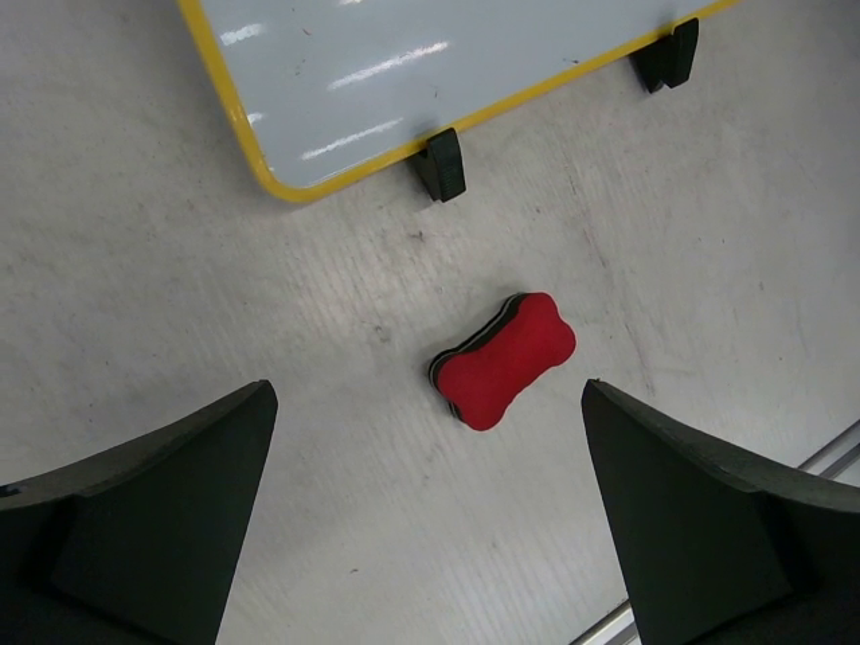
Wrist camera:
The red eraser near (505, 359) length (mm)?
70 millimeters
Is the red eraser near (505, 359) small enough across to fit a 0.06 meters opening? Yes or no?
yes
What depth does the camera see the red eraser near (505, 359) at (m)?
0.25 meters
